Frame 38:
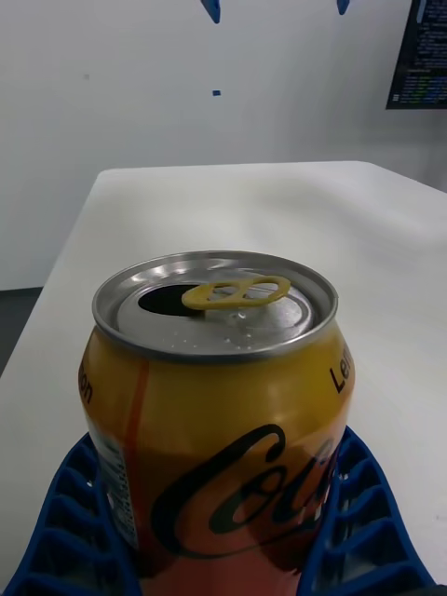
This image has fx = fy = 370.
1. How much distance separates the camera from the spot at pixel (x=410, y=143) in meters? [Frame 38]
About 1.73 m from the camera.
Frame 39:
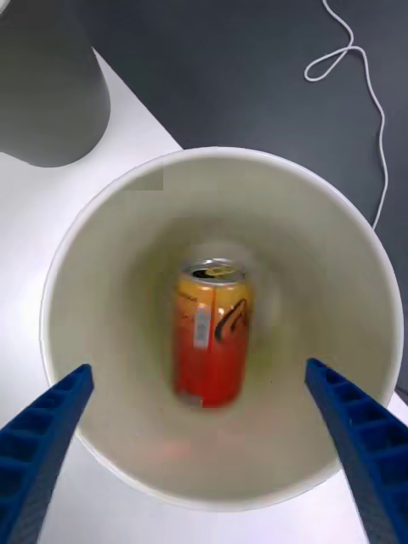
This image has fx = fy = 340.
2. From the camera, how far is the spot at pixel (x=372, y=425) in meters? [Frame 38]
About 0.21 m from the camera.
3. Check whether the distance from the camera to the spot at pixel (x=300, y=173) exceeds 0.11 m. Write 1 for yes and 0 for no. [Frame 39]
1
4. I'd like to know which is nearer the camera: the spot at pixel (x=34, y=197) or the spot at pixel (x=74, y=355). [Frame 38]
The spot at pixel (x=74, y=355), I think.
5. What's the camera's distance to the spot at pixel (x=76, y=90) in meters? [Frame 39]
That's 0.32 m.
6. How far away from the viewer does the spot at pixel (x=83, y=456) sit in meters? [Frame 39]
Looks like 0.43 m.
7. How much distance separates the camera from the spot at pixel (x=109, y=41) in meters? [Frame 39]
It's roughly 0.98 m from the lens.
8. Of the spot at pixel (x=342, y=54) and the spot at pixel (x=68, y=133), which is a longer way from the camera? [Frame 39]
The spot at pixel (x=342, y=54), I'd say.
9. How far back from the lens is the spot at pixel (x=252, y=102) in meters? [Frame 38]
Looks like 1.57 m.
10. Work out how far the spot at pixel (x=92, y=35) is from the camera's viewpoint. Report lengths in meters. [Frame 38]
1.37 m, roughly.
